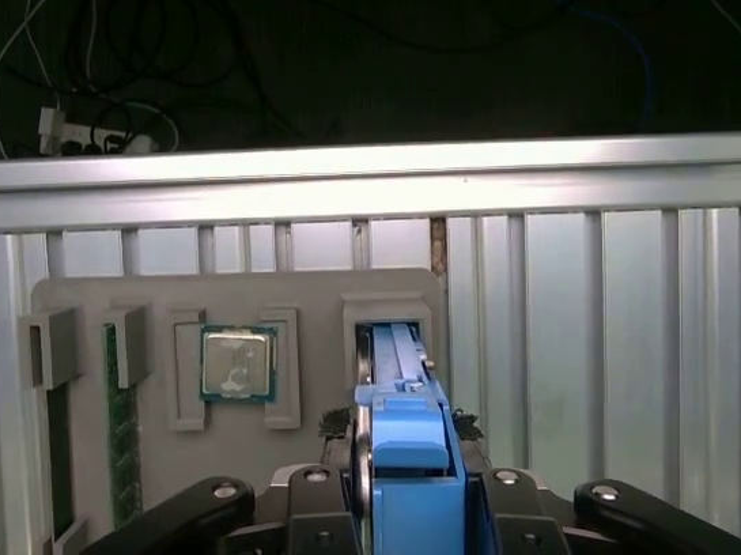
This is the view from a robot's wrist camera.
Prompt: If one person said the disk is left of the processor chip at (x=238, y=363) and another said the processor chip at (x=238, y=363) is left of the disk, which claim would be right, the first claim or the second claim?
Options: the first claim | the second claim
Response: the second claim

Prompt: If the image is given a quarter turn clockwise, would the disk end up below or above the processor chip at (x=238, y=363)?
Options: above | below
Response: below

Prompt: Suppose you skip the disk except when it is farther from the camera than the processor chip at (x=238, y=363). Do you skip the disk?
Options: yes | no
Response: yes

